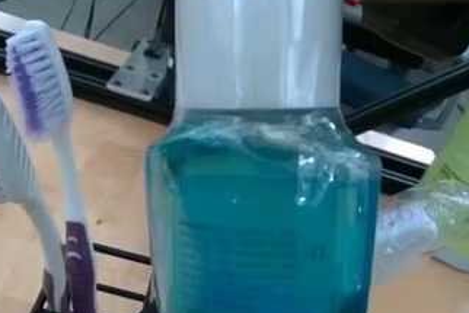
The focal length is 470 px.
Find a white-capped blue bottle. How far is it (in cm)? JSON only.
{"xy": [265, 176], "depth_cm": 6.2}
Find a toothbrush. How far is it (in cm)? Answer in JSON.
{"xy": [38, 74], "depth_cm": 13.2}
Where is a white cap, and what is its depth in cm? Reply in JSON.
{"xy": [258, 5], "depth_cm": 6.5}
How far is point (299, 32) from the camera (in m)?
0.066
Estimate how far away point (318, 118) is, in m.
0.068
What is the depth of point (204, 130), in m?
0.067
